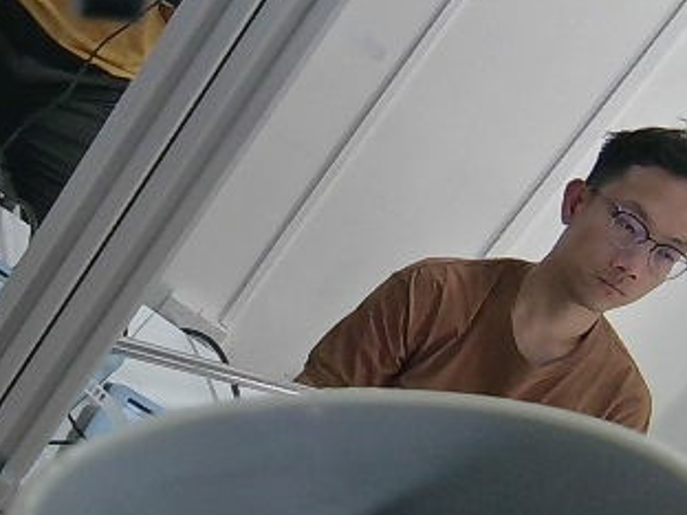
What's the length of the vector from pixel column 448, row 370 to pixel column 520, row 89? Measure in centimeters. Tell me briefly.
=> Going straight from pixel column 448, row 370 to pixel column 520, row 89 covers 107 centimeters.
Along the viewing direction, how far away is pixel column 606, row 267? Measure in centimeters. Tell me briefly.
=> Seen from the camera, pixel column 606, row 267 lies at a depth of 142 centimeters.
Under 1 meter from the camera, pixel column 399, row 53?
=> No
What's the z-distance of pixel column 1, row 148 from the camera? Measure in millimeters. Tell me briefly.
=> The distance between the lens and pixel column 1, row 148 is 1471 millimeters.
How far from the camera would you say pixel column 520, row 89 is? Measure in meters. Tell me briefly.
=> From where the picture was taken, pixel column 520, row 89 is about 2.39 meters away.
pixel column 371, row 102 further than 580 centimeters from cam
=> No
